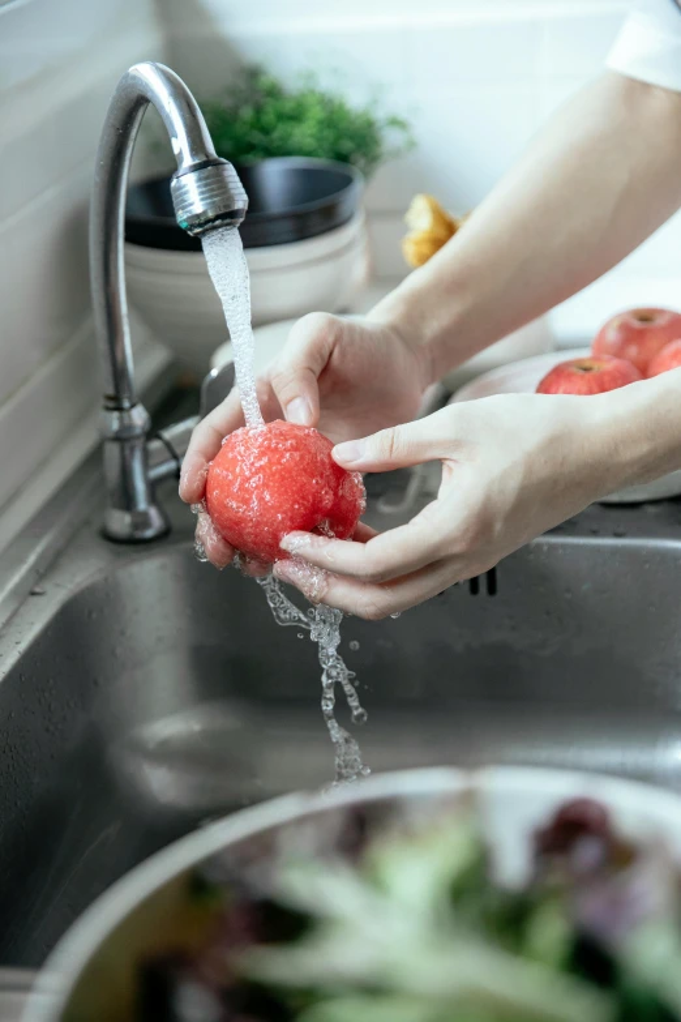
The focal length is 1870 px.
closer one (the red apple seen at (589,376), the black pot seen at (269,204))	red apple
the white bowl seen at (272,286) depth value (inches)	52.6
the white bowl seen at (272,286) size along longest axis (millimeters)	171
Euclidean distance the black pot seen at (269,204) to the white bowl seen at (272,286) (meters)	0.131
